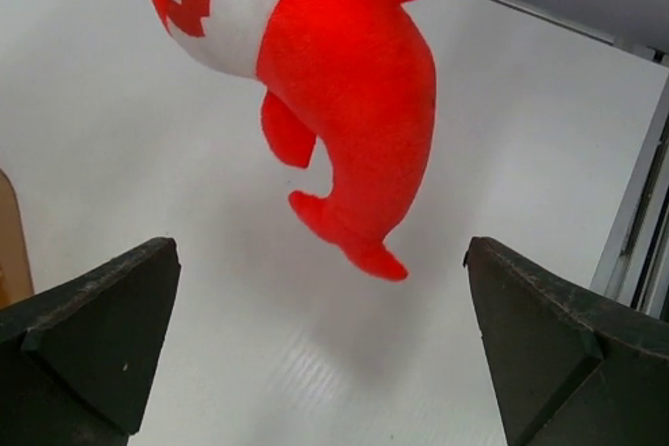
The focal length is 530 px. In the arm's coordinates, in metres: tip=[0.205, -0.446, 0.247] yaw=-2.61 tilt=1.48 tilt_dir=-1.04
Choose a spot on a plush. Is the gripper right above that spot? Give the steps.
Plush: at (287, 3)
Going straight down, the gripper lands at: (331, 413)
Error right in the image ≈ -0.015 m
Error up in the image ≈ 0.103 m
Image right, in the arm's axes = (cos(yaw), sin(yaw)) = (cos(-2.61), sin(-2.61)) = (-0.862, -0.507)
Image up, in the arm's axes = (-sin(yaw), cos(yaw)) = (0.507, -0.862)
Move = error right × image right + error up × image up = -0.015 × (-0.862, -0.507) + 0.103 × (0.507, -0.862) = (0.065, -0.081) m
Target = tip + move = (0.205, -0.446) + (0.065, -0.081) = (0.270, -0.527) m
Length of the move = √(0.065² + (-0.081)²) = 0.104 m
Lined up (within 0.02 m)? 0.104 ≥ 0.02, so no
